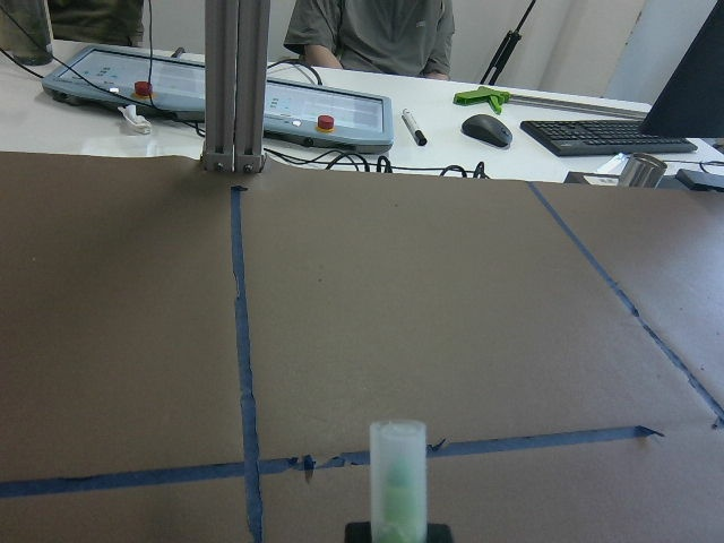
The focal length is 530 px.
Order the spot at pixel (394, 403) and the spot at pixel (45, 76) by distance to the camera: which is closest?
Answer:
the spot at pixel (394, 403)
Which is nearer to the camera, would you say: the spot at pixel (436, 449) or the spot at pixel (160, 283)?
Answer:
the spot at pixel (436, 449)
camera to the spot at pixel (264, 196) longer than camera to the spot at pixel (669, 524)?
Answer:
yep
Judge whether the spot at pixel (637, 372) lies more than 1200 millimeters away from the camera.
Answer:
nope
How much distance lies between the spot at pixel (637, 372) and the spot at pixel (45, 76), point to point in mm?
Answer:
1052 millimeters
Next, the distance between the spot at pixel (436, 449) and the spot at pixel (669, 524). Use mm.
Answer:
166 millimeters
